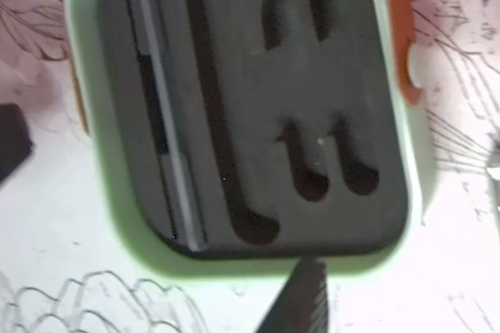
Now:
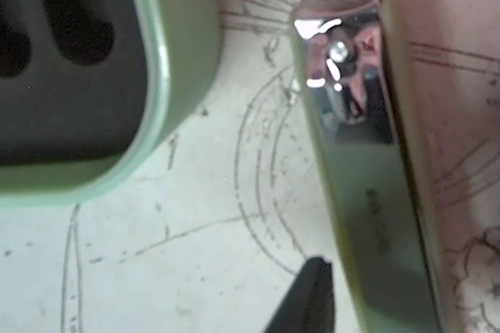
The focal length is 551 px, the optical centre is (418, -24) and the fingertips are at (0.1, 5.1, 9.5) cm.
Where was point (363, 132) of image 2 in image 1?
out of view
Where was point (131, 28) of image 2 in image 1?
[394, 175]
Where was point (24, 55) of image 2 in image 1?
[324, 188]
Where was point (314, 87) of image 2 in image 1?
out of view
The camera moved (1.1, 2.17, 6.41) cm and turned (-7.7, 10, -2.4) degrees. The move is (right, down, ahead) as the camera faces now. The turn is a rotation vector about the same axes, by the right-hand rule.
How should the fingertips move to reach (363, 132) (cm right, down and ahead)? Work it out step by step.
Match in image 1: out of view, so can't triangulate
Estimated depth ≈ 9.2 cm
Right of the camera ≈ -0.9 cm
Down from the camera ≈ 2.4 cm
Offset = (right, down, depth) - fingertips = (-0.9, 2.4, 9.2) - (0.1, 5.1, 9.5) = (-1.0, -2.7, -0.3) cm
Between the fingers? no
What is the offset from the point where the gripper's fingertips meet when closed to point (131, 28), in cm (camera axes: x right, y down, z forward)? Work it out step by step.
Match in image 1: (394, 175)
Lens distortion: small
Without the rotation = (394, 175) rotated by (7.7, -10, 2.4) degrees = (292, 95)
Disparity in x = 292 - 131 = 161 px
Pixels from centre = 292 - 418 = -126 px
Depth = (focal length × move right - pixels from centre × move ahead) / disparity = (551 × 1.1 - (-126) × 6.41) / 161 = (606.1 - (-807.66)) / 161 = 1413.76 / 161 = 8.8 cm
Right of the camera = (x - centre x) × depth / focal length = (131 - 418) × 8.8 / 551 = -4.6 cm
Down from the camera = (y - centre y) × depth / focal length = (28 - (-24)) × 8.8 / 551 = 0.8 cm
Offset = (right, down, depth) - fingertips = (-4.6, 0.8, 8.8) - (0.1, 5.1, 9.5) = (-4.7, -4.3, -0.7) cm
Between the fingers? no
